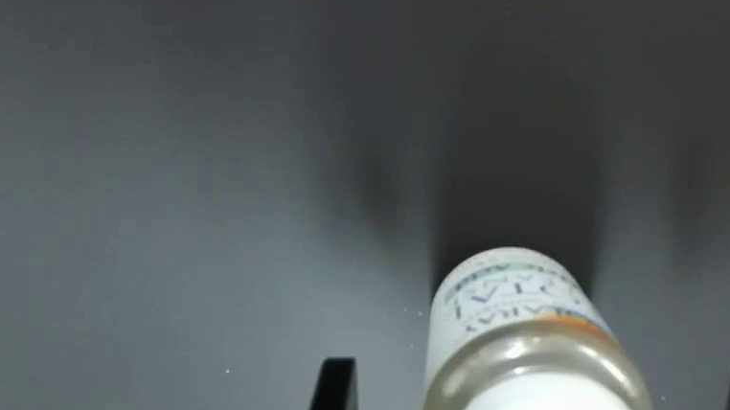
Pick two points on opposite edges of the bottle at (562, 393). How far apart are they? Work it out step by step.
Real size ≈ 4.7 cm
Endpoints: (424, 401), (646, 389)
Size in pixels = √((646 - 424)² + (401 - 389)²) = 222 px
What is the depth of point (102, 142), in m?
0.216
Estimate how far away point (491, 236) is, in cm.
21.9
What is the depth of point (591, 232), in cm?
21.7
